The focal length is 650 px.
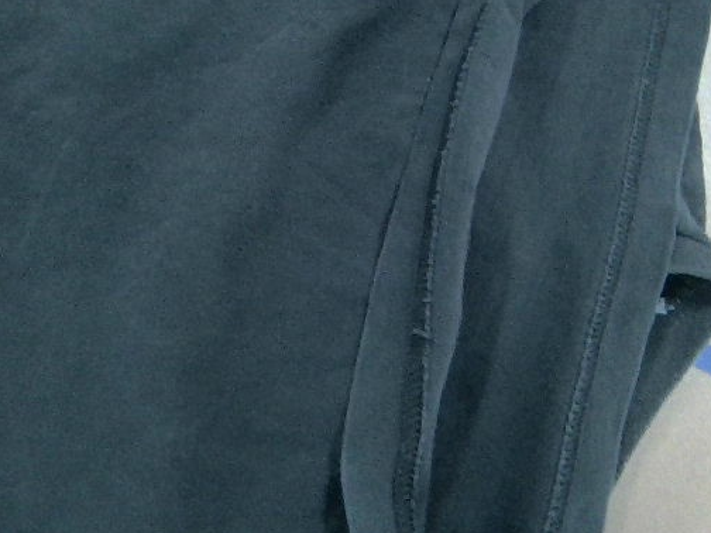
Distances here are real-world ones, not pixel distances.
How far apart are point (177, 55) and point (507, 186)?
126 mm

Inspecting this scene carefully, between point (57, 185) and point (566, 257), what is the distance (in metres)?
0.172

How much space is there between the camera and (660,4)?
0.246 metres

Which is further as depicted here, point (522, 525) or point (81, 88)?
point (81, 88)

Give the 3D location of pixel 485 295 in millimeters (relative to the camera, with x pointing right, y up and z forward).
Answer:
(43, -10, 216)

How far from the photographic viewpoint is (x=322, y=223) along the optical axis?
220 millimetres

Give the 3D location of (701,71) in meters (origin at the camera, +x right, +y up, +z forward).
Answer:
(0.129, 0.073, 0.240)

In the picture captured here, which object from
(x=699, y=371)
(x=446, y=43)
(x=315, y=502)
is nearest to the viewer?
(x=315, y=502)

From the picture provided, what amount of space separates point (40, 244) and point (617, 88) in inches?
8.20

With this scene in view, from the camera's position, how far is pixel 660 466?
0.690 feet

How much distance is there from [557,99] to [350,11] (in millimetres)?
84

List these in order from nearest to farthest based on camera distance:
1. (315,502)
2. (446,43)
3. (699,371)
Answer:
(315,502) < (699,371) < (446,43)

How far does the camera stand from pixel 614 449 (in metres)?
0.203

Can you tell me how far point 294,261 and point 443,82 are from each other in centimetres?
8.7

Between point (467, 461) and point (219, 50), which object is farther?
point (219, 50)

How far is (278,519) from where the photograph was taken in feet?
0.630

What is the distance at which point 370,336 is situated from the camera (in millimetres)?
210

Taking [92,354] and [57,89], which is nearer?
[92,354]

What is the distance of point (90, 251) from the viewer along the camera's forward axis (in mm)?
211

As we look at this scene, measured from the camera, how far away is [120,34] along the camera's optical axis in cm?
23.4

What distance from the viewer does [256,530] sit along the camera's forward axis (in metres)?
0.191

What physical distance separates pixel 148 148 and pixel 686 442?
204 mm

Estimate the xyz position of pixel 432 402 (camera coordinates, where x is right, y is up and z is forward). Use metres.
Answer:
(0.024, -0.042, 0.202)
